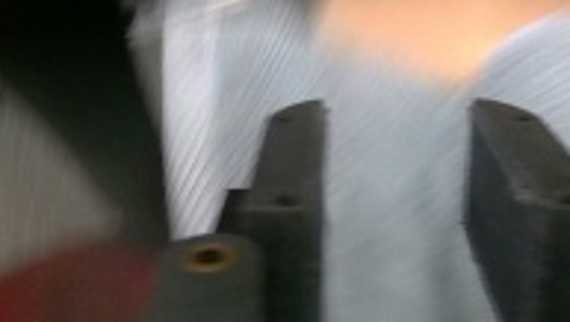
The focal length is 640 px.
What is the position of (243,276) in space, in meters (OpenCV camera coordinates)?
(-0.004, 0.012, 0.067)

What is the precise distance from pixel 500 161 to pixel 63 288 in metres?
0.24

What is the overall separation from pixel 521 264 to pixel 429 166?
0.10 m

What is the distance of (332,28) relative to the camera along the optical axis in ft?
0.72

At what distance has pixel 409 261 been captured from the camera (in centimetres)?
16.6

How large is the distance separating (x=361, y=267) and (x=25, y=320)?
151 mm

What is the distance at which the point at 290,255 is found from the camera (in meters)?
0.07

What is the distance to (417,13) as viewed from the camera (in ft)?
0.69

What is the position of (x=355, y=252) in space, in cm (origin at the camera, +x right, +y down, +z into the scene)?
(1.9, 2.4, 17.1)

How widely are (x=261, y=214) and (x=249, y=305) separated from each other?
0.01 m

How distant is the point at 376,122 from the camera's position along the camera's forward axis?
0.19 meters

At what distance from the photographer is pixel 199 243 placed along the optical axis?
2.87 inches

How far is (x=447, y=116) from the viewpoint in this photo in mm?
184

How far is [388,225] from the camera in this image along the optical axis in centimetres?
17.2

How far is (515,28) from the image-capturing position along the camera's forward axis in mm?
192

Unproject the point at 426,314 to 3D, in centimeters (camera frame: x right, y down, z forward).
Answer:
(3.5, 3.7, 15.7)
